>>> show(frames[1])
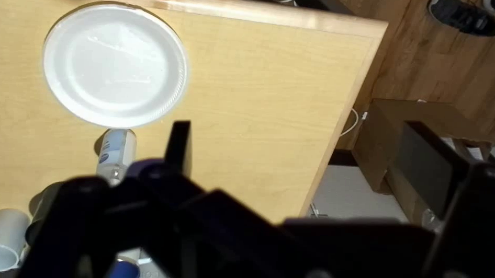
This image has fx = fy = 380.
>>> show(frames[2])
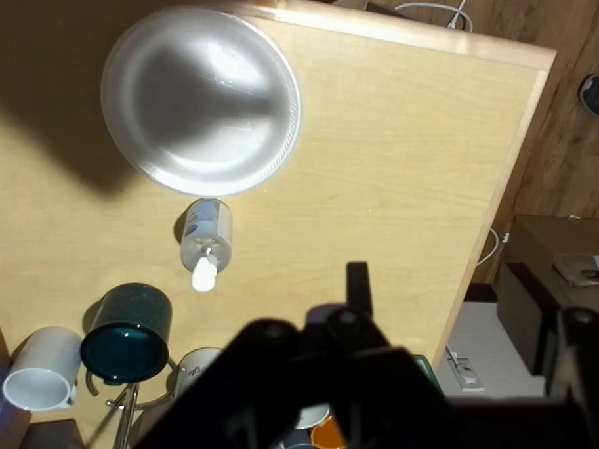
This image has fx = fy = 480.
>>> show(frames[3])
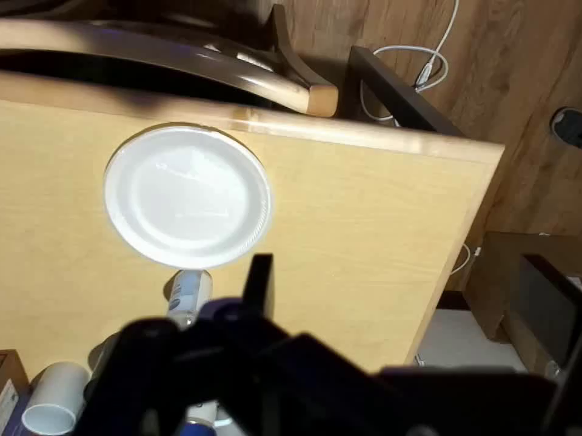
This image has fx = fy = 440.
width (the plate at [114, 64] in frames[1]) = 22 cm
